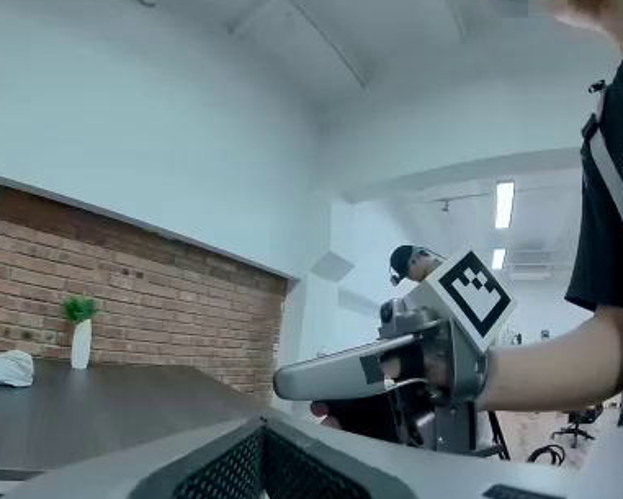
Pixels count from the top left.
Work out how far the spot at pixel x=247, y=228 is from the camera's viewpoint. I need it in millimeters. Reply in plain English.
The estimated depth of the spot at pixel x=247, y=228 from the camera is 1473 mm.
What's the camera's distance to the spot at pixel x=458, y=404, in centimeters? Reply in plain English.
From the viewpoint of this photo, the spot at pixel x=458, y=404 is 15.8 cm away.
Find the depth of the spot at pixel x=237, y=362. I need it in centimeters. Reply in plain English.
The depth of the spot at pixel x=237, y=362 is 140.9 cm.
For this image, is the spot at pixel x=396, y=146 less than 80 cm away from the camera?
No.
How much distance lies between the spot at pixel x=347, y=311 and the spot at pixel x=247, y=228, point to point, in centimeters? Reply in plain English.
The actual distance between the spot at pixel x=347, y=311 and the spot at pixel x=247, y=228 is close to 133.8 cm.
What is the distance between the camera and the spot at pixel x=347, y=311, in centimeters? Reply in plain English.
In this image, the depth of the spot at pixel x=347, y=311 is roughly 233.0 cm.
